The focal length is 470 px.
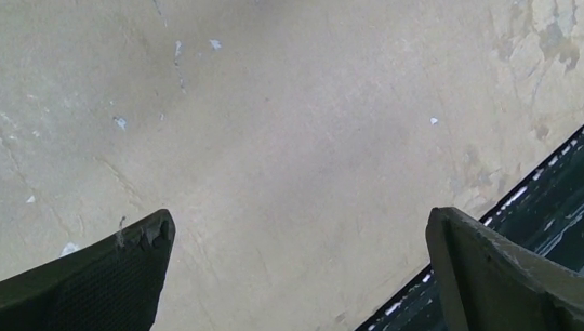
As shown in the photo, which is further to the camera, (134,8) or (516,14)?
(516,14)

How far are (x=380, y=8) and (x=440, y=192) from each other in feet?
0.48

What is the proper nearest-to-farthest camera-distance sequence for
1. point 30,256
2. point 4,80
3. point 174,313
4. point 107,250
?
1. point 107,250
2. point 4,80
3. point 30,256
4. point 174,313

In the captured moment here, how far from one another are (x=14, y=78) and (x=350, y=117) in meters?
0.20

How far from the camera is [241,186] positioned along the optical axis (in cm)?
30.6

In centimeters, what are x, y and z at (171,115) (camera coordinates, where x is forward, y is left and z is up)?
(28.2, 7.1, 3.0)

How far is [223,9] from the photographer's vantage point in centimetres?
27.5

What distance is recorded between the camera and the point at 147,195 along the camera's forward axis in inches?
11.43

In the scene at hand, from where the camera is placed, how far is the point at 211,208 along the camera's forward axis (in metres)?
0.30

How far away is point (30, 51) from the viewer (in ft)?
0.83

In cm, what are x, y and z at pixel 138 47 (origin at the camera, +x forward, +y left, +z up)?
(26.8, 8.6, 6.7)

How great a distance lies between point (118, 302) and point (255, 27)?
204 mm

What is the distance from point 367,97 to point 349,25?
0.165 feet

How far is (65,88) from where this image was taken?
263 mm

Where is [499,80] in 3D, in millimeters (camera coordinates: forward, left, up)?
(343, -160, 65)

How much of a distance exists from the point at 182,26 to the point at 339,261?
192 millimetres

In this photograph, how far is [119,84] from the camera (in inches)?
10.64

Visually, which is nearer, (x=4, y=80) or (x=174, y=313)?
(x=4, y=80)

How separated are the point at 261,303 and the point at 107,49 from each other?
0.629 ft

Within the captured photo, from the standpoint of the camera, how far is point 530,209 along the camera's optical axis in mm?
379

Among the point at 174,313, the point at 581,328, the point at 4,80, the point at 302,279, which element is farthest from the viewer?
the point at 302,279

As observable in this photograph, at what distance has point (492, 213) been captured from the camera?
372mm

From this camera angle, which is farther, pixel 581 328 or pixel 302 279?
pixel 302 279
